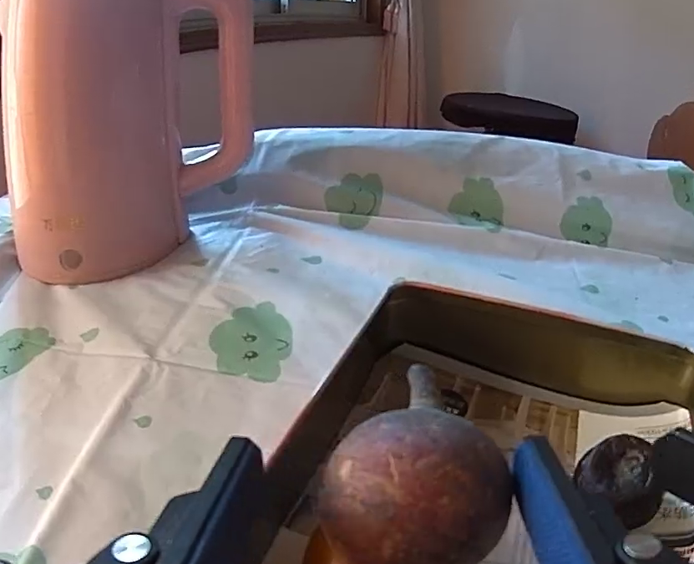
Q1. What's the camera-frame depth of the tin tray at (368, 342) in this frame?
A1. Maybe 20.8 centimeters.

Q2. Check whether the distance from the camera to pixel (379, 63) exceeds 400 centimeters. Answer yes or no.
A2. no

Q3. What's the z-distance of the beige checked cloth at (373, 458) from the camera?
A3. I can't see the beige checked cloth here.

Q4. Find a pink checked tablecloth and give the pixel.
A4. I don't see a pink checked tablecloth.

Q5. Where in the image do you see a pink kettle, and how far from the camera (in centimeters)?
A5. (117, 120), 29.4 centimeters

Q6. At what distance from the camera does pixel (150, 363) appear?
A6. It's roughly 24.3 centimeters from the lens.

